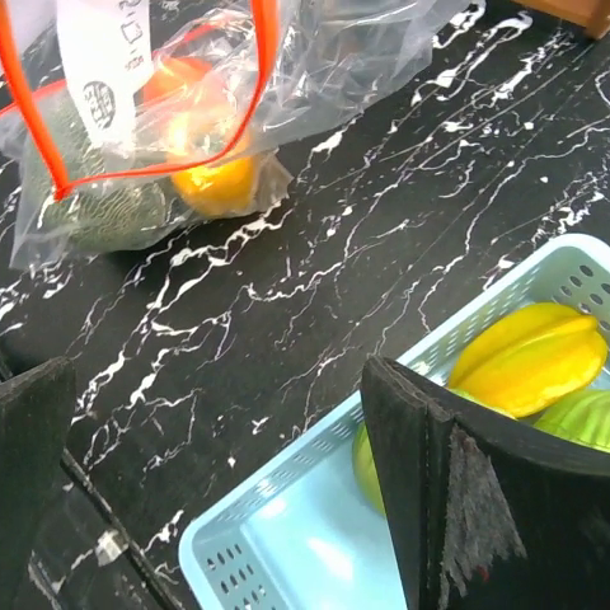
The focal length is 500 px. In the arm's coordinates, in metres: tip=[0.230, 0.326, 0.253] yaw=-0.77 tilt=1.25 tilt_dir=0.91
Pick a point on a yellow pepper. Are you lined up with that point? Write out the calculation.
Yellow pepper: at (543, 352)
Where the gripper would land if it went straight down: (307, 425)
Gap right in the image ≈ 0.137 m
Gap up in the image ≈ 0.040 m
Image right, in the arm's axes = (cos(yaw), sin(yaw)) = (cos(-0.77), sin(-0.77)) = (0.718, -0.696)
Image up, in the arm's axes = (-sin(yaw), cos(yaw)) = (0.696, 0.718)
Move = gap right · image right + gap up · image up = 0.137 · (0.718, -0.696) + 0.040 · (0.696, 0.718) = (0.126, -0.067) m
New position = tip + move = (0.230, 0.326) + (0.126, -0.067) = (0.356, 0.259) m
Length of the move = √(0.126² + (-0.067)²) = 0.143 m
Lined up (within 0.02 m)? 0.143 ≥ 0.02, so no
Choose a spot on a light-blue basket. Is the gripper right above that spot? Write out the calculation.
Light-blue basket: at (294, 540)
Where the gripper would land if it went straight down: (307, 425)
Gap right in the image ≈ -0.029 m
Gap up in the image ≈ -0.068 m
Image right, in the arm's axes = (cos(yaw), sin(yaw)) = (cos(-0.77), sin(-0.77)) = (0.718, -0.696)
Image up, in the arm's axes = (-sin(yaw), cos(yaw)) = (0.696, 0.718)
Move = gap right · image right + gap up · image up = -0.029 · (0.718, -0.696) + (-0.068) · (0.696, 0.718) = (-0.068, -0.029) m
New position = tip + move = (0.230, 0.326) + (-0.068, -0.029) = (0.162, 0.297) m
Length of the move = √((-0.068)² + (-0.029)²) = 0.074 m
Lined up (within 0.02 m)? 0.074 ≥ 0.02, so no
